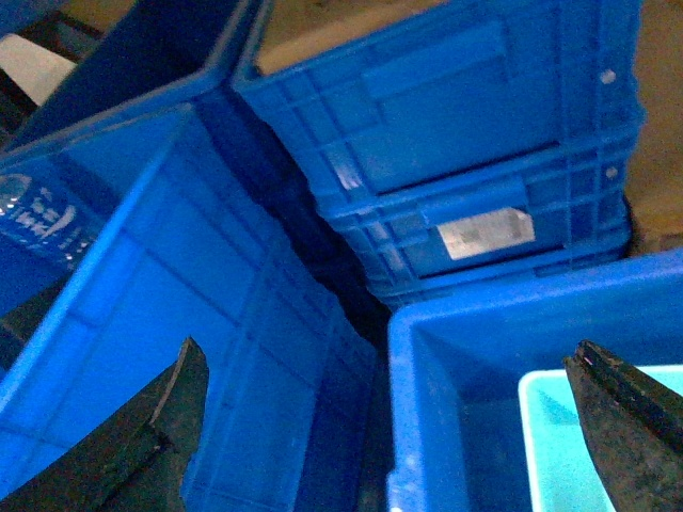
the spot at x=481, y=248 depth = 47.2 centimetres.
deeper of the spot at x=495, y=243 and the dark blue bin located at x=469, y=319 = The spot at x=495, y=243.
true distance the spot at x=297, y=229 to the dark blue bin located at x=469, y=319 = 26.1 centimetres.
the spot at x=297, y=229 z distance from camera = 50.6 centimetres.
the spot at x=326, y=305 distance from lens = 56.0 centimetres.
